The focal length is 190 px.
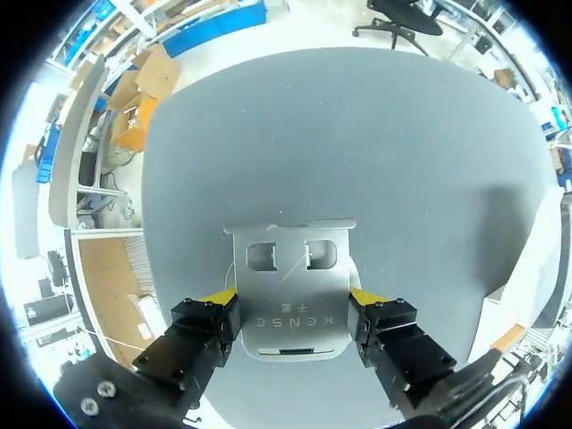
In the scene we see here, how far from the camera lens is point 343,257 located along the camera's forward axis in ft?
0.32

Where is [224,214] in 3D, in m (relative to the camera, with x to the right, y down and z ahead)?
(-0.072, 0.000, 0.219)

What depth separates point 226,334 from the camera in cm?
7.9

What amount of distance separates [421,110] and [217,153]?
0.29 meters

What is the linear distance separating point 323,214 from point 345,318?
0.12 meters

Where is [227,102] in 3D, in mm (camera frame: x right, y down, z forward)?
(-84, -158, 229)

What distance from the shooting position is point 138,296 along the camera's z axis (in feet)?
2.94

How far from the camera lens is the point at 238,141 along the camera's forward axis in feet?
0.73

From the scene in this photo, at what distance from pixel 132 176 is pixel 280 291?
1.68m

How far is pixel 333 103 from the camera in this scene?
8.21 inches

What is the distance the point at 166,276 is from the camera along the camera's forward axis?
228mm

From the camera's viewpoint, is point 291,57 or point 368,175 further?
point 291,57

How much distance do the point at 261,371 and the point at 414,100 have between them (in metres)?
0.44

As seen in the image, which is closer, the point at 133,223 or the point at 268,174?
the point at 268,174

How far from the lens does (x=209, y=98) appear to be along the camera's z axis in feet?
0.77

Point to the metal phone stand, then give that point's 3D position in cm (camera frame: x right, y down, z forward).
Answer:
[287, 319], at (0.0, 5.9, 9.7)

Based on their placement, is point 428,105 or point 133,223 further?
point 133,223

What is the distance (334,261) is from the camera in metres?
0.10
